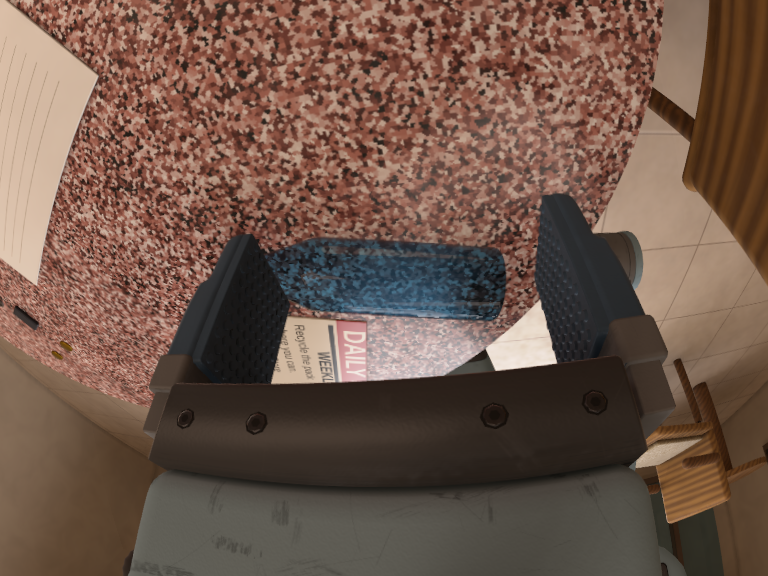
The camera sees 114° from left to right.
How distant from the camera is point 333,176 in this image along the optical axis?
0.984ft

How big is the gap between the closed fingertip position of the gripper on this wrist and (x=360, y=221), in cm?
20.9

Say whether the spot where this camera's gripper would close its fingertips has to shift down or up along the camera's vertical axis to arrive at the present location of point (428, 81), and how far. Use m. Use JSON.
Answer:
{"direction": "up", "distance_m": 0.131}

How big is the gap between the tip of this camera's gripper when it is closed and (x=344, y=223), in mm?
213

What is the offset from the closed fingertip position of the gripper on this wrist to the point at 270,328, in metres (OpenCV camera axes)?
(-0.046, 0.026, 0.001)

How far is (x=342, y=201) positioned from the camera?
318 mm

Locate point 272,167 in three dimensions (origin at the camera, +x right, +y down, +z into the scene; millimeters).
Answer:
(-91, -98, 294)

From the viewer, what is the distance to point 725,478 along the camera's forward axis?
1.279 m

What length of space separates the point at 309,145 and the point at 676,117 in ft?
2.554

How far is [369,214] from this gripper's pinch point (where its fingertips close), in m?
0.203

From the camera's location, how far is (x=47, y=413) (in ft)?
9.082

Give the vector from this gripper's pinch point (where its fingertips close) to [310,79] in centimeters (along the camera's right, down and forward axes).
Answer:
(-5.7, -13.5, 10.9)

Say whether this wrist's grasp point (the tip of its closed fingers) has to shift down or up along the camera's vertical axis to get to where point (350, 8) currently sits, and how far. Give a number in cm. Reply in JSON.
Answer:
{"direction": "up", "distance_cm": 16.8}

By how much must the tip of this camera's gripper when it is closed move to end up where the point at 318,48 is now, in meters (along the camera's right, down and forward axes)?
(-0.049, -0.150, 0.092)

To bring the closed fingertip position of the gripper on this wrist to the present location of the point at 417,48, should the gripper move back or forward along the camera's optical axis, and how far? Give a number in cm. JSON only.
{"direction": "forward", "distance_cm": 9.0}

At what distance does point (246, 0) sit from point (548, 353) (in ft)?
6.232

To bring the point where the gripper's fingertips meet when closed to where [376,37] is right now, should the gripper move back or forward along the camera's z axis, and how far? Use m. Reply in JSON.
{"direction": "forward", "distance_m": 0.086}

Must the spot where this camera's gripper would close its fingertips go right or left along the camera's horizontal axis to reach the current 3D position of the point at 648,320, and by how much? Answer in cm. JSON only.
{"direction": "right", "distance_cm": 5.2}

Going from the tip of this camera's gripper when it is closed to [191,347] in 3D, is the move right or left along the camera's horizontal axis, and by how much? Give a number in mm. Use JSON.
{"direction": "left", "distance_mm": 56}

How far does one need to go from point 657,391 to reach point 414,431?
0.049 m
